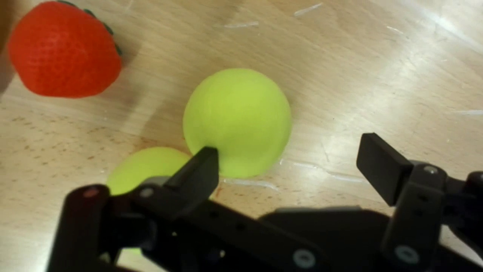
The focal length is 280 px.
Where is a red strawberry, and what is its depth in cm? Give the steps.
Location: (62, 55)
Edges: (32, 92), (95, 17)
Size in the image = √((95 - 32)² + (92 - 17)²) = 98 px
Actual size ≈ 4.7 cm
Depth = focal length · actual size / size in the image = 280 · 4.7 / 98 = 13.4 cm
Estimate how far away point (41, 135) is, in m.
0.171
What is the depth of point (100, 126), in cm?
17.3
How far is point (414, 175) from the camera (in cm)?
10.6
